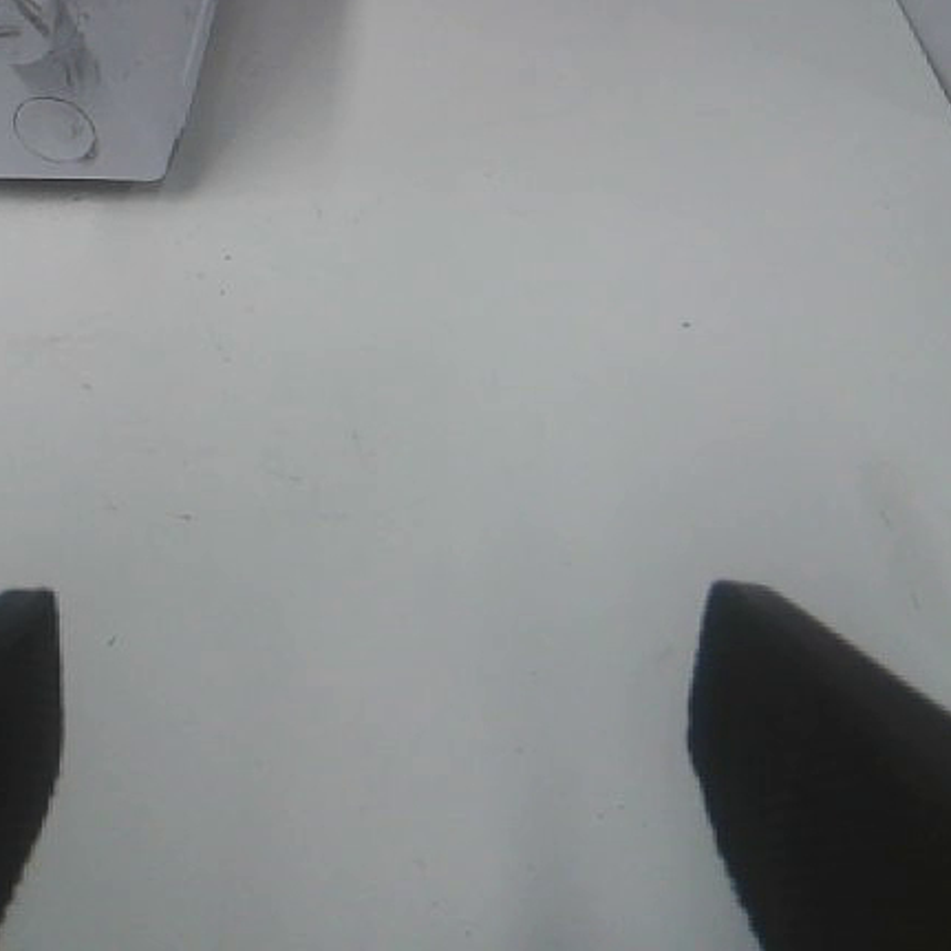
<question>How wide is the round button seen at x=56, y=129 where the fingers would close on it in metres?</question>
<answer>Around 0.035 m, I'd say.</answer>
<question>Quick one: depth of the round button seen at x=56, y=129 in metres?</question>
<answer>Maybe 0.501 m.</answer>
